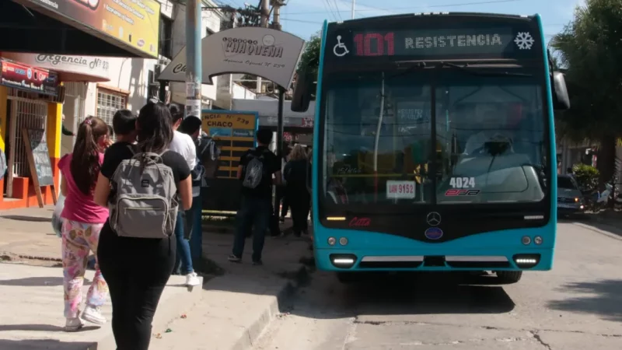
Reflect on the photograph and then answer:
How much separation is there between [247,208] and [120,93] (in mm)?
10727

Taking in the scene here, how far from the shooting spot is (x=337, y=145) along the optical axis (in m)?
7.75

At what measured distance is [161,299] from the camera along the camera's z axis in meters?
6.31

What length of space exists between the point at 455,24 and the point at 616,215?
767 inches

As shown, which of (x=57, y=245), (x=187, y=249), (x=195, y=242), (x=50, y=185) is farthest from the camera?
(x=50, y=185)

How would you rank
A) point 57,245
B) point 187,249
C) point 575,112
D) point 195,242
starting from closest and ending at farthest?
1. point 187,249
2. point 195,242
3. point 57,245
4. point 575,112

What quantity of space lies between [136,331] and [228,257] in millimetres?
5790

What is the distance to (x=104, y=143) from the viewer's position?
5.16 m

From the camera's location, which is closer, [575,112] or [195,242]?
[195,242]

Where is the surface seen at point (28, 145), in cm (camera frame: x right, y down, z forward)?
(-590, -61, 1444)

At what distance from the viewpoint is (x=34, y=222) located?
483 inches

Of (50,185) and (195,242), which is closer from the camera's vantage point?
(195,242)

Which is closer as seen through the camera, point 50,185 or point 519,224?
point 519,224

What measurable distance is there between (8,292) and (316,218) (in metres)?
3.20

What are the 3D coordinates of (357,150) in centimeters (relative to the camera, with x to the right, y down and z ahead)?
(52, -27, 772)

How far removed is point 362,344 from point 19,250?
5.13m

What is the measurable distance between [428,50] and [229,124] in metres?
6.23

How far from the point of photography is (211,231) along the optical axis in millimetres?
13258

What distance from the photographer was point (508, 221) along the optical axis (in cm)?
750

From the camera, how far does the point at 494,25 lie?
25.7ft

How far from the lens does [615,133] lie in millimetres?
24969

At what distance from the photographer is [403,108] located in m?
7.73

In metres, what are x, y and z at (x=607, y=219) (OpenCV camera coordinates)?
(10.17, 1.53, 23.72)
